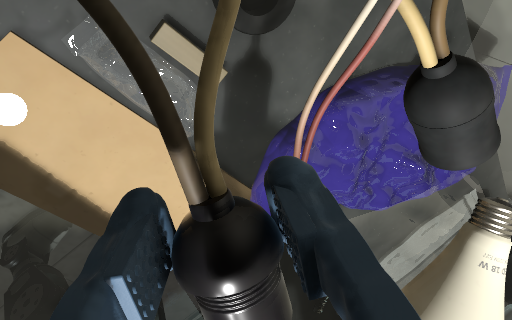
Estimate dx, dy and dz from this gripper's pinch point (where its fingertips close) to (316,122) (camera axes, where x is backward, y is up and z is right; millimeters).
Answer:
(-43, 34, 39)

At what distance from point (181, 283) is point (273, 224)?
3.3 cm

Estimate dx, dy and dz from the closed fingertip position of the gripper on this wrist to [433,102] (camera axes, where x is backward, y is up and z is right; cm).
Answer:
(-3.2, 4.2, 8.7)

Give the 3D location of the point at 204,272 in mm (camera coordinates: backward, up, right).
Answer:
(-112, -32, -15)

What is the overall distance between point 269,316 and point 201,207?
4.2 cm

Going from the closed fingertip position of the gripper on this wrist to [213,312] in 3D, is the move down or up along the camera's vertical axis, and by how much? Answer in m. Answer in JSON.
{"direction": "down", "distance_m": 0.030}

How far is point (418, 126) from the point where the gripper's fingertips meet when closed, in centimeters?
10.3

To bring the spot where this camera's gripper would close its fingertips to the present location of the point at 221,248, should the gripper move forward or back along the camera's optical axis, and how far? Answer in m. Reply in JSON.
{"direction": "back", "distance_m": 0.023}

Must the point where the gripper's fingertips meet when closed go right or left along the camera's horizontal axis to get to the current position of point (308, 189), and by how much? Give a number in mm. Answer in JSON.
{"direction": "right", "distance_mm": 27}

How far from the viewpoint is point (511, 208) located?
246 mm

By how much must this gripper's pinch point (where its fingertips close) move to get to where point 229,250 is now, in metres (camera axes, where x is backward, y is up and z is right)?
(0.023, -0.008, 0.004)

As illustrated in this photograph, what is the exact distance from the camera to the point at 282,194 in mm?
114

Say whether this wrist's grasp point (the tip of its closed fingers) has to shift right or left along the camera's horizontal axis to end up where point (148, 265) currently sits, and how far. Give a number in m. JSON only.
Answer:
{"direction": "left", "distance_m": 0.019}

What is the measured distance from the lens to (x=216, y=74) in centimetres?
10.9

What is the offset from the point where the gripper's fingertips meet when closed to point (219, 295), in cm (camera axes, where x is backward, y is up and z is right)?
(2.1, -2.2, 0.1)

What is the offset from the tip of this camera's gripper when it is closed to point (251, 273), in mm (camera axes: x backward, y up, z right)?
(21, -15, 11)

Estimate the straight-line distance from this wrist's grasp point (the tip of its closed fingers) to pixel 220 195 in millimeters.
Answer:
17

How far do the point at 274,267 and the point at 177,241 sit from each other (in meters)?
0.03

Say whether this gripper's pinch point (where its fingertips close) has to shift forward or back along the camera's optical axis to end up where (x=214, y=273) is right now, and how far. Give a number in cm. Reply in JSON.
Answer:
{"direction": "back", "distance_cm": 2.3}

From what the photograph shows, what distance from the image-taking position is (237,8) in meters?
0.11
